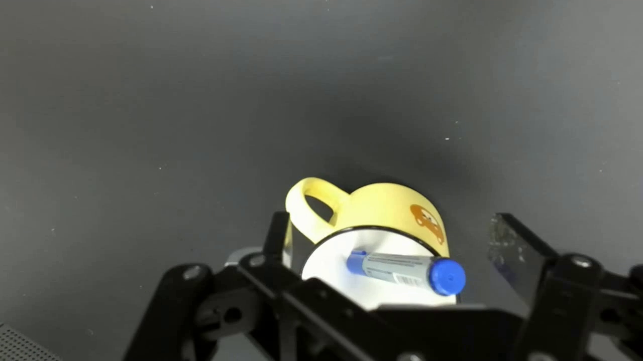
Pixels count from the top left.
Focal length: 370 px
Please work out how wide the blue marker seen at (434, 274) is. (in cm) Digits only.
1.6
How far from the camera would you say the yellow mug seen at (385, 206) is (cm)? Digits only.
23.3
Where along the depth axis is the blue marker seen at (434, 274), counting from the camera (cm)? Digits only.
17.6
